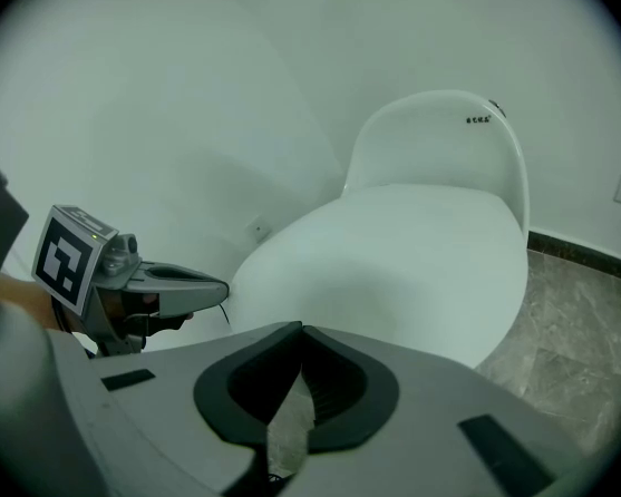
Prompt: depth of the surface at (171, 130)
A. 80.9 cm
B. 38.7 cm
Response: B.

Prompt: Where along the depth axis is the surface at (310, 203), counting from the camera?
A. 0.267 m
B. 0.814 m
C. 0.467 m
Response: B.

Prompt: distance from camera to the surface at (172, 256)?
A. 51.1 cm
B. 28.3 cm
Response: A.

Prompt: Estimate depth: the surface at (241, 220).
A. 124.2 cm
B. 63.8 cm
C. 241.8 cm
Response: B.

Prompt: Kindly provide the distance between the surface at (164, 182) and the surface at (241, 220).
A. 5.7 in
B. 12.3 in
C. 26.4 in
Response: B.

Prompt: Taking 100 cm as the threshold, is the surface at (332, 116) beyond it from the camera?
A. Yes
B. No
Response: B.

